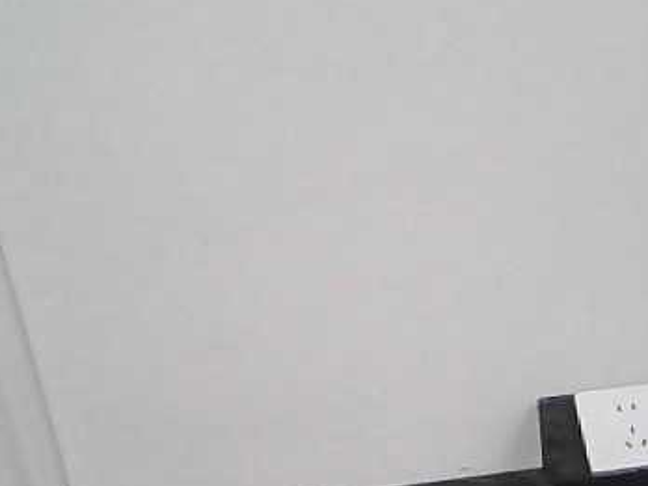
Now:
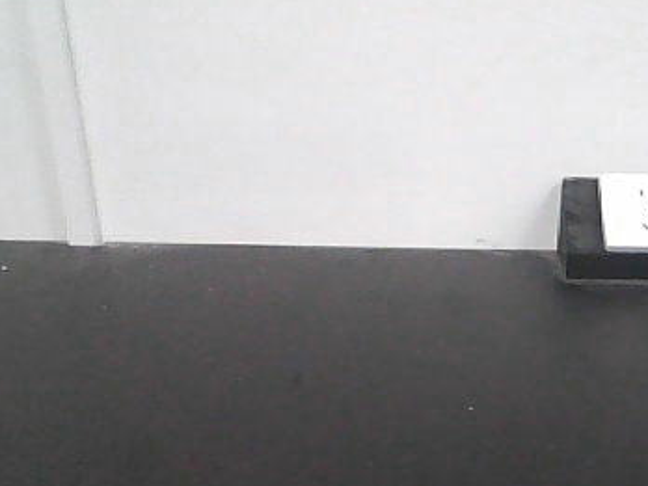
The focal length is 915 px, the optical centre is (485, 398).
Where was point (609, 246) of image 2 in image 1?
[595, 471]
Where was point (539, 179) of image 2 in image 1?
[513, 403]
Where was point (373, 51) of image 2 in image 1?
[332, 309]
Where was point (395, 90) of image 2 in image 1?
[359, 341]
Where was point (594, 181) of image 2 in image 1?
[570, 400]
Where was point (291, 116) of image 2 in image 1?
[258, 380]
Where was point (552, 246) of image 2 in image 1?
[537, 465]
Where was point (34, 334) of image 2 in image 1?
out of view
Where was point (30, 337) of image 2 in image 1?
out of view
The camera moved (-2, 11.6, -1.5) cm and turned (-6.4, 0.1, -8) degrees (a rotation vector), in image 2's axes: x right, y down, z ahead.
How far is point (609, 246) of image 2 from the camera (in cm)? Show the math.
In image 1: (595, 471)
Lens distortion: small
Corrected for the turn = (595, 471) rotated by (6.4, -0.1, 8) degrees = (589, 383)
Parallax in y = 383 - 246 = 137 px
Pixels from centre = 383 - 398 = -15 px
Depth = (focal length * move down - pixels from centre * move ahead) / parallax = (915 * 11.6 - (-15) * (-1.5)) / 137 = (10614 - 22.5) / 137 = 10591.5 / 137 = 77.3 cm
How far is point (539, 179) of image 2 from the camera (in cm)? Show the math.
In image 1: (513, 403)
Lens distortion: small
Corrected for the turn = (513, 403) rotated by (6.4, -0.1, 8) degrees = (518, 305)
Parallax in y = 305 - 179 = 126 px
Pixels from centre = 305 - 398 = -93 px
Depth = (focal length * move down - pixels from centre * move ahead) / parallax = (915 * 11.6 - (-93) * (-1.5)) / 126 = (10614 - 139.5) / 126 = 10474.5 / 126 = 83.1 cm
